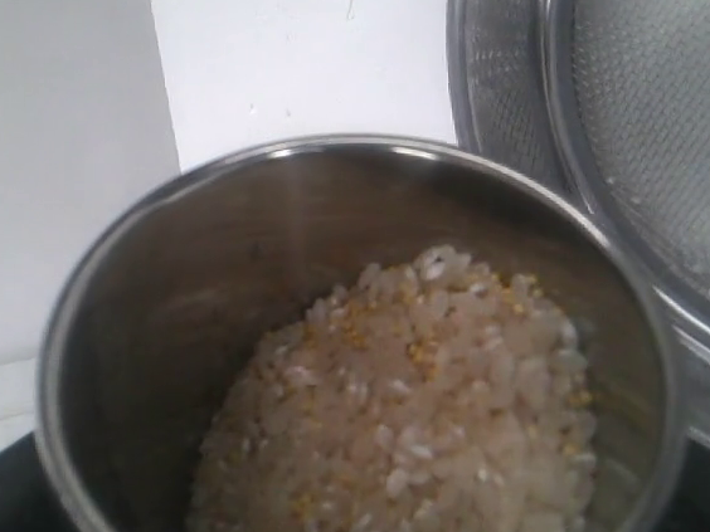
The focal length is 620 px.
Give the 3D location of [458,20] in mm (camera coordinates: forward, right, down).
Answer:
(184, 31, -74)

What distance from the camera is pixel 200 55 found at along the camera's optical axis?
0.45 metres

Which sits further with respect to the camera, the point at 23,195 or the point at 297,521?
the point at 23,195

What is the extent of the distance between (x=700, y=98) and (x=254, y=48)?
276mm

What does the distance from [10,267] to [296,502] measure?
0.87 meters

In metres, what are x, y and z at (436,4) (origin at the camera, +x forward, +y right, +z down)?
(0.256, 0.034, -0.109)

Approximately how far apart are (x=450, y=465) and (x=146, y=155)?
93.3 centimetres

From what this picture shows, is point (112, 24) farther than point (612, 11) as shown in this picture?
Yes

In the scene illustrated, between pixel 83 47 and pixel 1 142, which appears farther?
pixel 83 47

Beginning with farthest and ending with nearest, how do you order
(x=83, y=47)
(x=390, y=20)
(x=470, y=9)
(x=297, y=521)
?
(x=83, y=47)
(x=390, y=20)
(x=470, y=9)
(x=297, y=521)

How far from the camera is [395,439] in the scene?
0.09m

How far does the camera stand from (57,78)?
87.0 cm

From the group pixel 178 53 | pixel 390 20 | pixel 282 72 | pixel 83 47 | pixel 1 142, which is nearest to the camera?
pixel 390 20

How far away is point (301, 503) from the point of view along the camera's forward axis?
71mm

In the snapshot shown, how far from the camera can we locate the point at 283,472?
0.257ft

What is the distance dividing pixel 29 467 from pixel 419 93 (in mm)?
233

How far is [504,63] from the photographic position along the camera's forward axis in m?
0.19

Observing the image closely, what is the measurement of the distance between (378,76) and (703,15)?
0.15m

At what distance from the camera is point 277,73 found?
0.36m

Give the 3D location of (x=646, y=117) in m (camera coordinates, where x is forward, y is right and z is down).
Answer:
(0.187, 0.087, -0.045)

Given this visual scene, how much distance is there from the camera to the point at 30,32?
854 mm

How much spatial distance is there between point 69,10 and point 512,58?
88.7cm

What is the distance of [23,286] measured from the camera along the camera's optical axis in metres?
0.82
